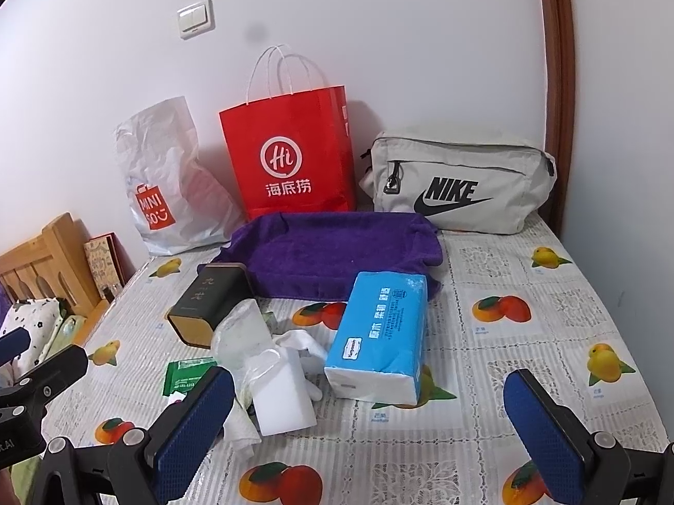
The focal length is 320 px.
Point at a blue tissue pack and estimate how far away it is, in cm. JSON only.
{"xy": [375, 357], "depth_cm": 29.5}
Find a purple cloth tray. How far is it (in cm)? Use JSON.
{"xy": [303, 256], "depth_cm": 55.1}
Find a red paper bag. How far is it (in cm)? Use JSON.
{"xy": [289, 145], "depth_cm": 54.2}
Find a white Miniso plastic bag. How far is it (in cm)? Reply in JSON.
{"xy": [180, 207], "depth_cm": 53.3}
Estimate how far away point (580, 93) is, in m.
0.495
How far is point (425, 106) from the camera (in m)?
0.614
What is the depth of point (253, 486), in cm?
24.4
